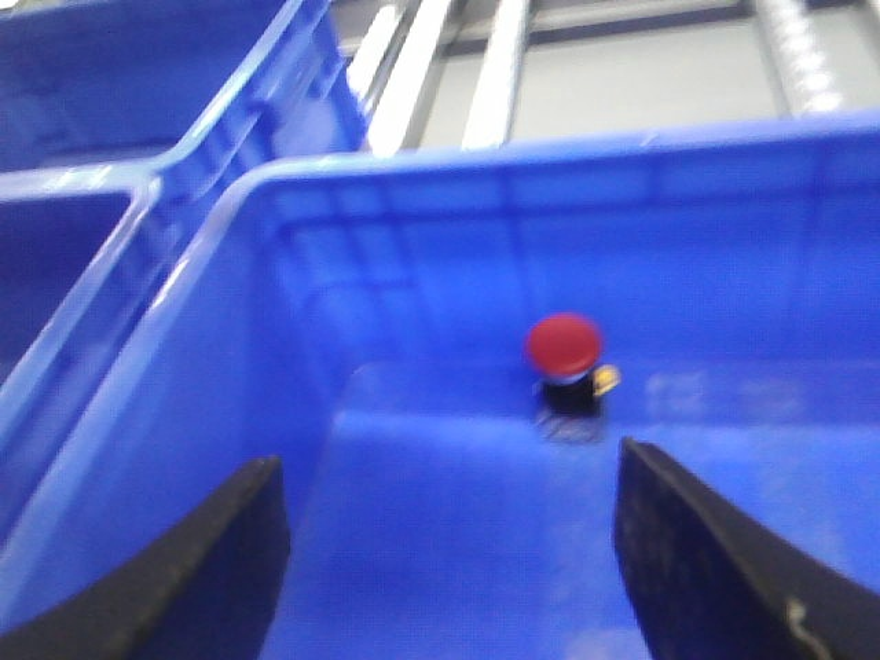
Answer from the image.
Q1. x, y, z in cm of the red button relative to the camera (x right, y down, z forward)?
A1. (5.9, 1.4, 33.3)

